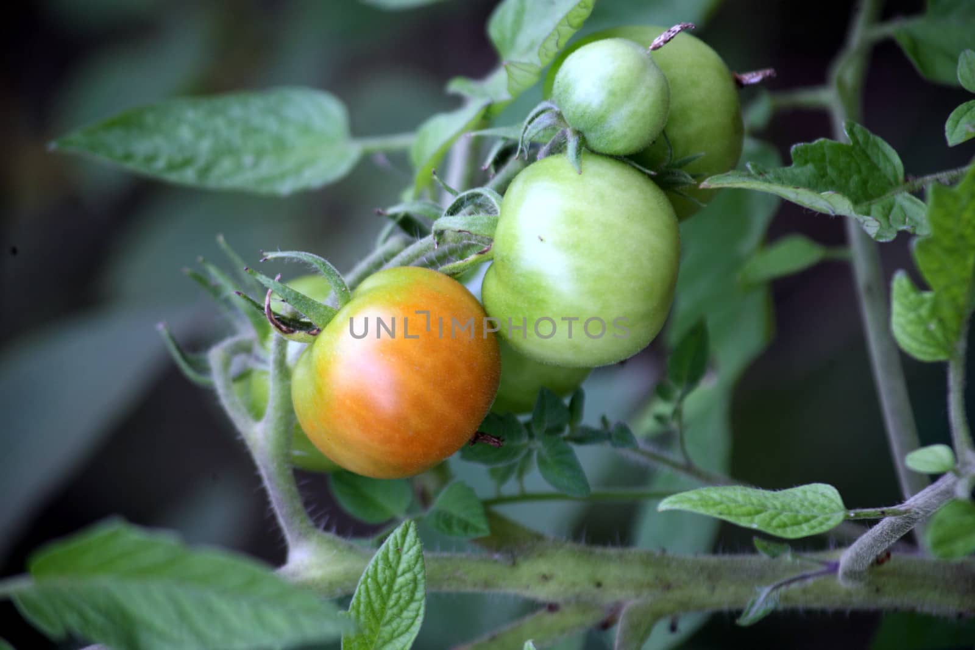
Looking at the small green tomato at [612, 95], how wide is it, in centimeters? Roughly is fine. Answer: 3
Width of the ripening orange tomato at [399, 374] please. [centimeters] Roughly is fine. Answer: 5
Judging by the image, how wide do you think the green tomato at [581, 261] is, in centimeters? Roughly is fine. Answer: 5
